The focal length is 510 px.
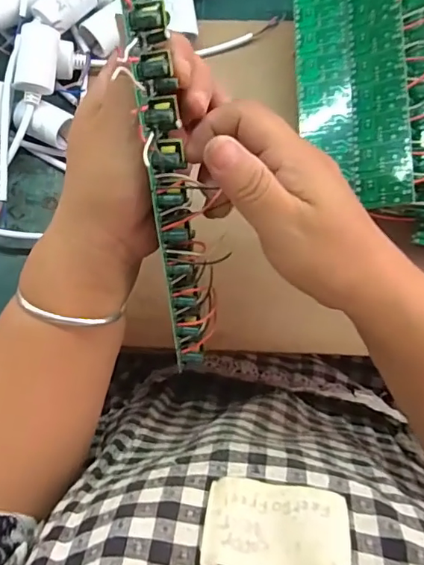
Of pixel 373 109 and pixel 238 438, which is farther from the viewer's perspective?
pixel 373 109

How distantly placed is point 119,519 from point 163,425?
135 millimetres

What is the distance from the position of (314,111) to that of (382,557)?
269 mm

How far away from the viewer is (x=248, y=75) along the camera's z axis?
40.3cm

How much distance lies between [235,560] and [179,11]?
1.180 ft

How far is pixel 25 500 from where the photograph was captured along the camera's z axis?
0.279m

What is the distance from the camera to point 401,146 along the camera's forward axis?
0.326 metres

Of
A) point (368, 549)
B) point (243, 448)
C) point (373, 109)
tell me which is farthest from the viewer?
point (373, 109)

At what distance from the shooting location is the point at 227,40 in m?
0.393

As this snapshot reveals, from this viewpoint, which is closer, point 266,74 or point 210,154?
point 210,154

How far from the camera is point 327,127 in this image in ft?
1.165

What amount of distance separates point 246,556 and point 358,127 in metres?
0.261

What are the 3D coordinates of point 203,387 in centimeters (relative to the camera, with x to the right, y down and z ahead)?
(-1.0, 8.7, 44.2)

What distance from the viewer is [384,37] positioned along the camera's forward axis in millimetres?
333

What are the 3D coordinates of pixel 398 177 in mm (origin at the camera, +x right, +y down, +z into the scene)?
(113, -66, 325)

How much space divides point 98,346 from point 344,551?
150 mm

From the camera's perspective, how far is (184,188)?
9.86 inches

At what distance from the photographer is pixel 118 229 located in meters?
0.252

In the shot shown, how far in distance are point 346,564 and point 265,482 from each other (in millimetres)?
45

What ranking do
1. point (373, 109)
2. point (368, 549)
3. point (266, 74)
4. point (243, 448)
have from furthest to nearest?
1. point (266, 74)
2. point (373, 109)
3. point (243, 448)
4. point (368, 549)

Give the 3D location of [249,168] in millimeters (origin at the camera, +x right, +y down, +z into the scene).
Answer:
(16, -52, 226)

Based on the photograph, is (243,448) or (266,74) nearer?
(243,448)

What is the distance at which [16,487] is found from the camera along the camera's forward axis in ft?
0.902
